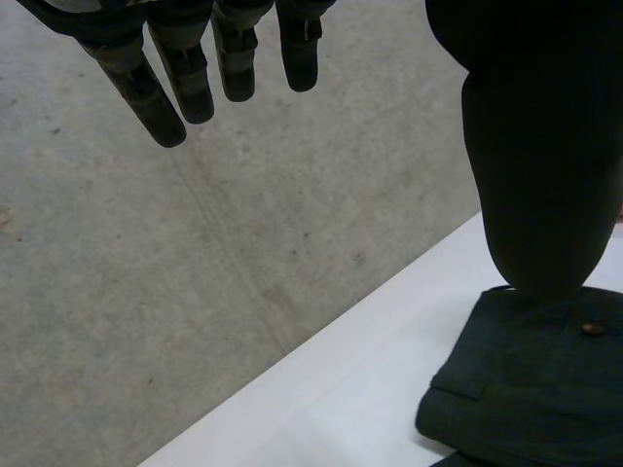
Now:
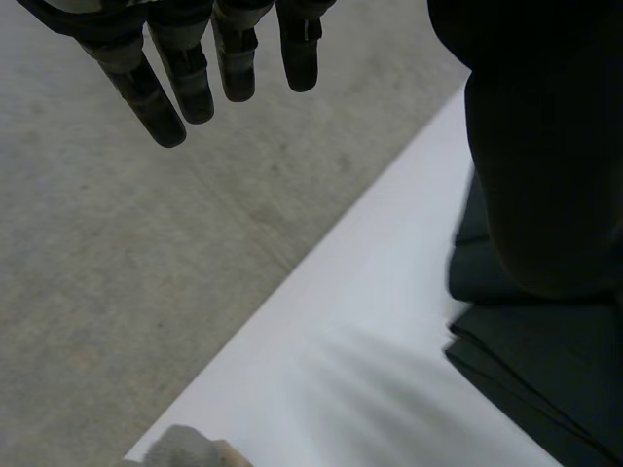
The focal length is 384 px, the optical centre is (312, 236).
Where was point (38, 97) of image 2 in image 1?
[104, 152]
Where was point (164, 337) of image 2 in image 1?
[150, 393]
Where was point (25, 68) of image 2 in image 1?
[101, 126]
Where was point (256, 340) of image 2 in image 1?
[238, 419]
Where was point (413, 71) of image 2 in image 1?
[439, 188]
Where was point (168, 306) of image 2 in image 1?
[163, 364]
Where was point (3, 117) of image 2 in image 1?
[69, 163]
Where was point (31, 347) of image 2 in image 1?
[23, 378]
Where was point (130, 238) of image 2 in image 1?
[146, 292]
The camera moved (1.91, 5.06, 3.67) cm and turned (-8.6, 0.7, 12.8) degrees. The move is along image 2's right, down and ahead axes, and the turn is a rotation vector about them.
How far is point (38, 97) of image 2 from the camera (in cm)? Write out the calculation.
Match in image 1: (104, 152)
Lens distortion: small
With the camera's turn undone = (104, 152) rotated by (8.6, -0.7, -12.8) degrees = (70, 141)
Disparity in y = 141 − 97 = 44 px
Pixels from centre = 141 − 236 = -95 px
Depth = (focal length × move down − pixels from centre × move ahead) / disparity = (384 × 5.06 − (-95) × 3.67) / 44 = (1943.04 − (-348.65)) / 44 = 2291.69 / 44 = 52.1 cm
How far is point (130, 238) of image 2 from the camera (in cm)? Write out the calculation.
Match in image 1: (146, 292)
Lens distortion: small
With the camera's turn undone = (146, 292) rotated by (8.6, -0.7, -12.8) degrees = (153, 270)
Disparity in y = 270 − 238 = 32 px
Pixels from centre = 270 − 236 = 34 px
Depth = (focal length × move down − pixels from centre × move ahead) / disparity = (384 × 5.06 − 34 × 3.67) / 32 = (1943.04 − 124.78) / 32 = 1818.26 / 32 = 56.8 cm
